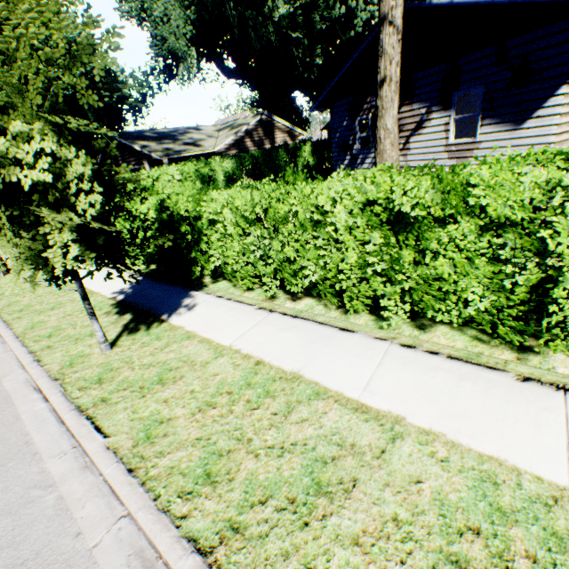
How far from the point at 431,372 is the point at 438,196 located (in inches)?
84.0

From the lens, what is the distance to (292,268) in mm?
5352

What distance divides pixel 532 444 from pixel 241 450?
2691mm

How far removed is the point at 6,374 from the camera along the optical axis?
514cm

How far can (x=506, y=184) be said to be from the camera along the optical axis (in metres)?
3.14

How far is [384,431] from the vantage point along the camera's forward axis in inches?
112

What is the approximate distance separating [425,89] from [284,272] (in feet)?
33.2

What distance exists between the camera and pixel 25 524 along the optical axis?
2.74m

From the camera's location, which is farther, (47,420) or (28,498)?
(47,420)

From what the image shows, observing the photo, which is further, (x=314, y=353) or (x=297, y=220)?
(x=297, y=220)

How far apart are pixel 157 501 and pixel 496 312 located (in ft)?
14.5

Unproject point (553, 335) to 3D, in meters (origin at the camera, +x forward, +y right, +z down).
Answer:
(3.78, 3.57, 0.68)

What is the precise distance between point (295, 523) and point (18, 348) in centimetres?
647

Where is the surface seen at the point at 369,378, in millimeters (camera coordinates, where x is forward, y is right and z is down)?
(3520, 1050, 1160)

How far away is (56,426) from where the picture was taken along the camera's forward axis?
12.5ft

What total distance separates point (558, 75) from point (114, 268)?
1150 centimetres

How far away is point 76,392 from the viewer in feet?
13.7

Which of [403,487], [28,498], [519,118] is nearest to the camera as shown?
[403,487]

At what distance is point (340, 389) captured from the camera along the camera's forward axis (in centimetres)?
343

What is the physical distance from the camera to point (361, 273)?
4.49m

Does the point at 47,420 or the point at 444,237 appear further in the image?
the point at 47,420

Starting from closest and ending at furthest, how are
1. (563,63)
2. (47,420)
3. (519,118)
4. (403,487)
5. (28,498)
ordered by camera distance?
(403,487) < (28,498) < (47,420) < (563,63) < (519,118)

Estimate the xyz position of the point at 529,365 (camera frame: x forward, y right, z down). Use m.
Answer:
(3.36, 2.89, 0.96)
